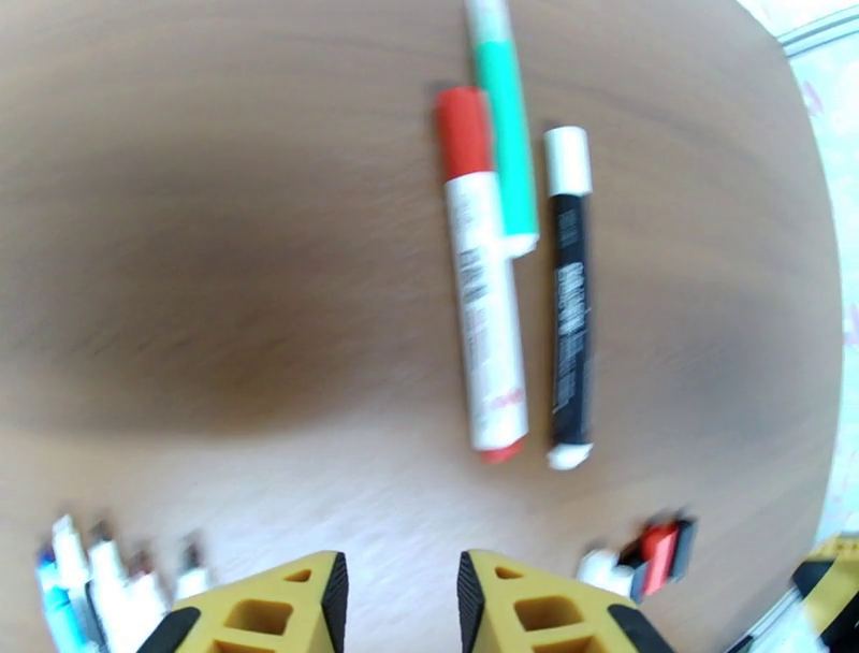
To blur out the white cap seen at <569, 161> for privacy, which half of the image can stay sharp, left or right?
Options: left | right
left
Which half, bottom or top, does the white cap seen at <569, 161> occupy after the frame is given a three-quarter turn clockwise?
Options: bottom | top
top
